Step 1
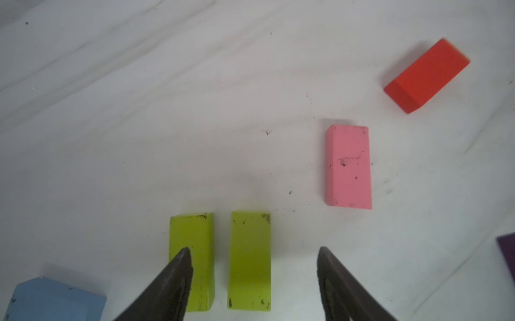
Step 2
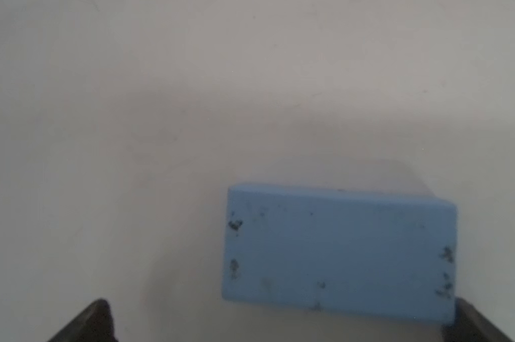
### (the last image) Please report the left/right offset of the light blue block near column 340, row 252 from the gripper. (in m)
Lining my fingers up with the light blue block near column 340, row 252 takes a sideways move of 0.017 m right.

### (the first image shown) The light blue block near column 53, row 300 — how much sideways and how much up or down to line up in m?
The gripper is lined up with the light blue block near column 53, row 300 once it moves 0.143 m left and 0.057 m down.

